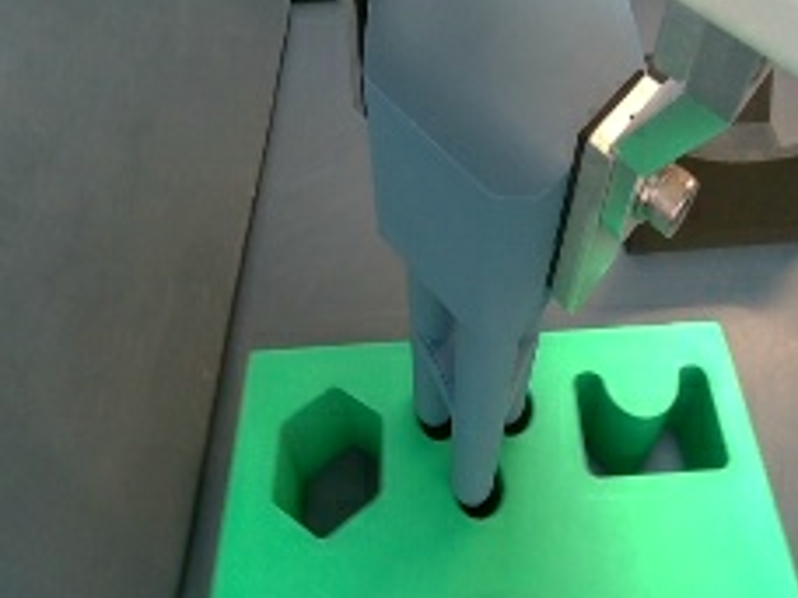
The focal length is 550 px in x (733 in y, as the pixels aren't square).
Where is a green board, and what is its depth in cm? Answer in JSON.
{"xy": [635, 533], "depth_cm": 22.4}
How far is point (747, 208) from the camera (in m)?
0.33
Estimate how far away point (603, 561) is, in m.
0.22
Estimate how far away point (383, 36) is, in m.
0.14
